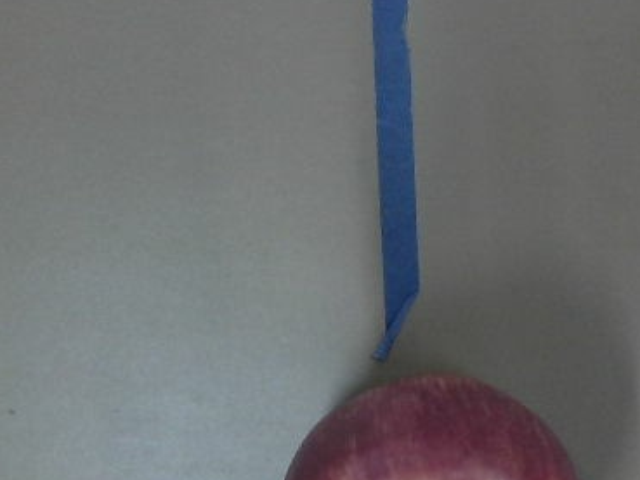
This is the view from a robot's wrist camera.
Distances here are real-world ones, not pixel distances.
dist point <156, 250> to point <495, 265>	3.7 in
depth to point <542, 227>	8.5 in
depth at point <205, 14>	8.8 in
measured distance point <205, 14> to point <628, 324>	5.6 in
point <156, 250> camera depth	9.0 in
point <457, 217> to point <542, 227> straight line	0.9 in
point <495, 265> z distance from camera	8.5 in
